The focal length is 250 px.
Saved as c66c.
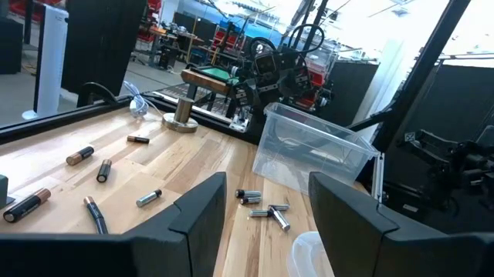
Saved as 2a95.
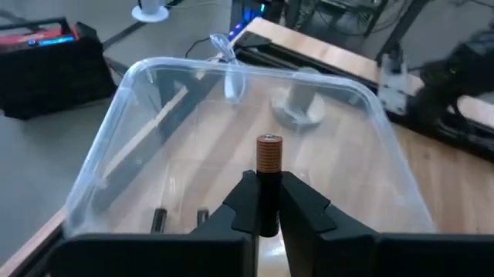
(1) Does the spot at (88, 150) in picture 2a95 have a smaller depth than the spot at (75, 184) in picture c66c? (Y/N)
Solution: N
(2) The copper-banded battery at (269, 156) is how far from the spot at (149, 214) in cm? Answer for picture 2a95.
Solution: 25.7
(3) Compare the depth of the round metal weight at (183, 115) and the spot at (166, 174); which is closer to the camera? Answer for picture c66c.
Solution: spot at (166, 174)
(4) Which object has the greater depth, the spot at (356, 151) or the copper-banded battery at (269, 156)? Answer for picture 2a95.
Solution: spot at (356, 151)
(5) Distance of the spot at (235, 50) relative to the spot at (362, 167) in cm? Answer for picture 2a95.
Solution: 32.8
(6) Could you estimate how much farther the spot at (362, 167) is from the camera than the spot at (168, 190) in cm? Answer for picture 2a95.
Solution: 6.8
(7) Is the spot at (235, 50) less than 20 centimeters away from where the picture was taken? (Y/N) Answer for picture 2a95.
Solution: N
